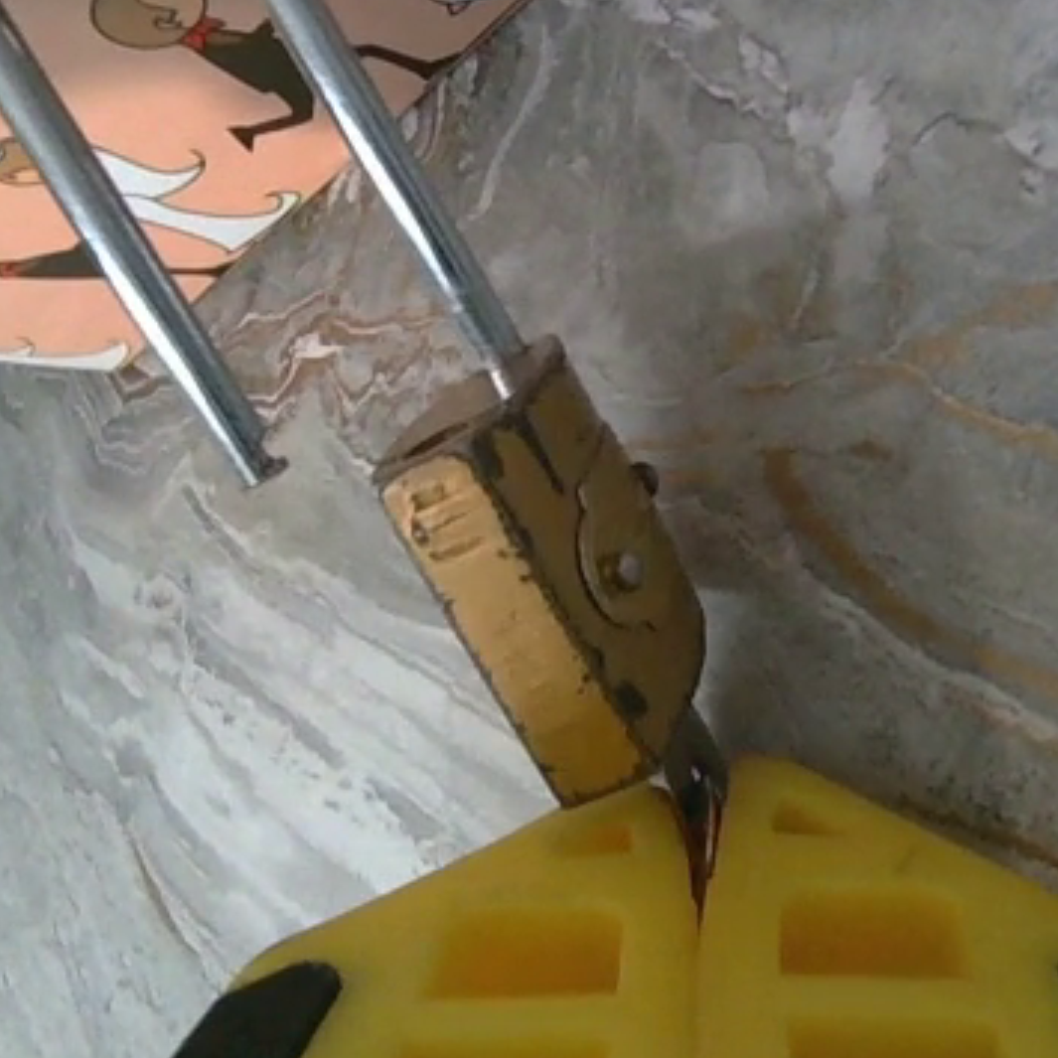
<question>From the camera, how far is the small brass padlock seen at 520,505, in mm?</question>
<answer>78mm</answer>
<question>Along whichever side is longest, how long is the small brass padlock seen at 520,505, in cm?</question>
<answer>3.0cm</answer>
